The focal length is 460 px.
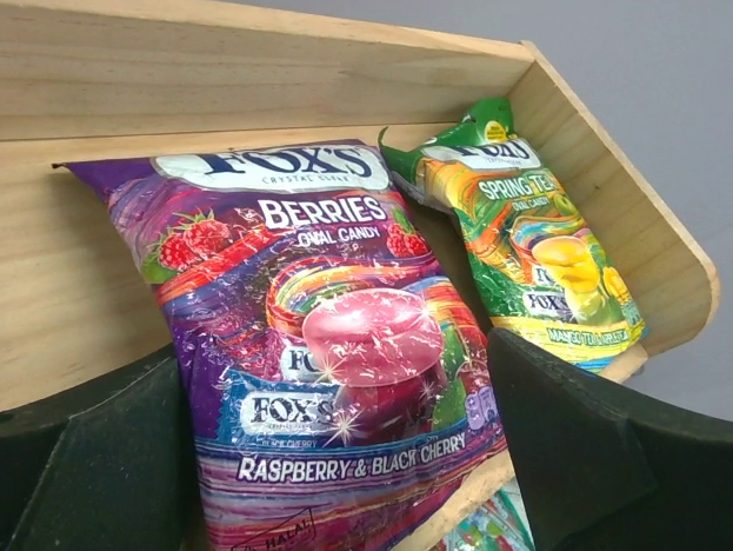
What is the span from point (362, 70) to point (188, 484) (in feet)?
0.595

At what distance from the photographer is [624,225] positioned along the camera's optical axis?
0.262 m

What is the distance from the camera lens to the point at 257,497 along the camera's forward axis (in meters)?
0.113

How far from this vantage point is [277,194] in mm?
160

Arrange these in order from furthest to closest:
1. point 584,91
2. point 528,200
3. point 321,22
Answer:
1. point 584,91
2. point 528,200
3. point 321,22

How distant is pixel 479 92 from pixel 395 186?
0.349 ft

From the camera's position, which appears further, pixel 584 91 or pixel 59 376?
pixel 584 91

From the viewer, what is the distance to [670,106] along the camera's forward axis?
0.533 meters

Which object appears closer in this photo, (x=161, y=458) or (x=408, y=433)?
(x=161, y=458)

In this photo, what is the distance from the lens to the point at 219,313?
12.6 cm

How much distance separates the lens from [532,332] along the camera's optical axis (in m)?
0.182

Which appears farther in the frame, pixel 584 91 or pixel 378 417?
pixel 584 91

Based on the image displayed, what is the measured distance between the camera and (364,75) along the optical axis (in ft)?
0.708

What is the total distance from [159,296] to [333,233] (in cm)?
6.1

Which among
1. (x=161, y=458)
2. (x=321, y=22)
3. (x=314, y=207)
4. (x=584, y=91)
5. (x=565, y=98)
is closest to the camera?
(x=161, y=458)

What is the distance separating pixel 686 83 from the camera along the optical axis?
0.509 metres

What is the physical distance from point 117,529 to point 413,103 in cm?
23.4

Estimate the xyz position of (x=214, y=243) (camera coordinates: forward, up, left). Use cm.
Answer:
(13.7, 1.0, 4.5)

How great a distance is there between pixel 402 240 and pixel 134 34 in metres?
0.113

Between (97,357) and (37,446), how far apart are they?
0.081m

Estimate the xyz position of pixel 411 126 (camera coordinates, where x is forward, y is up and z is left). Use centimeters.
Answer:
(27.1, 8.7, -2.6)

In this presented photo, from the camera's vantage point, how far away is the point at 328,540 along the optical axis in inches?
4.87

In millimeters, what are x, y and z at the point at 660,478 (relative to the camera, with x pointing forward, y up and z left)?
(64, -29, -41)
